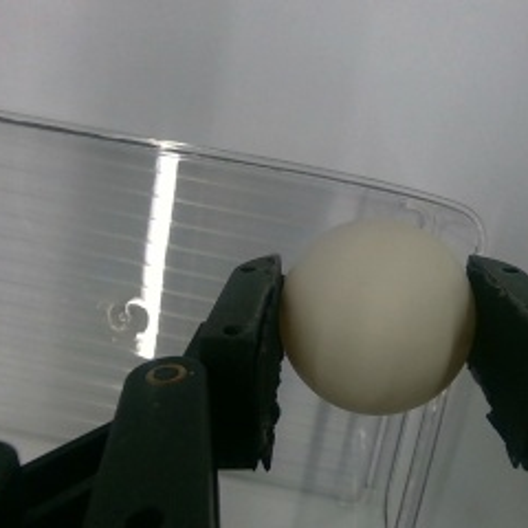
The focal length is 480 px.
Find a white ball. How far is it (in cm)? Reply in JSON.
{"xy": [375, 302], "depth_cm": 7.8}
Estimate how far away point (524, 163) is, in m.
0.20
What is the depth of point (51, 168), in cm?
21.1
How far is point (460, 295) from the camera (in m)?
0.08
